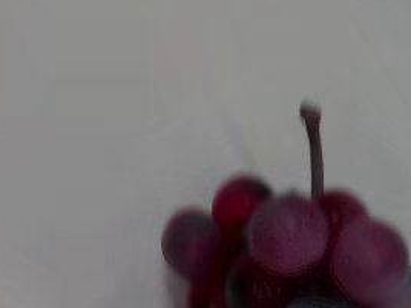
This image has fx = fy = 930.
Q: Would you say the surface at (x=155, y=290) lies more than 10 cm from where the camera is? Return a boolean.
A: true
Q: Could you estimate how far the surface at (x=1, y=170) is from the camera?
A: 28.2 cm
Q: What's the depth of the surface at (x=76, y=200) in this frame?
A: 27.6 cm
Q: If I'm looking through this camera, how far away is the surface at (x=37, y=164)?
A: 28.3 cm
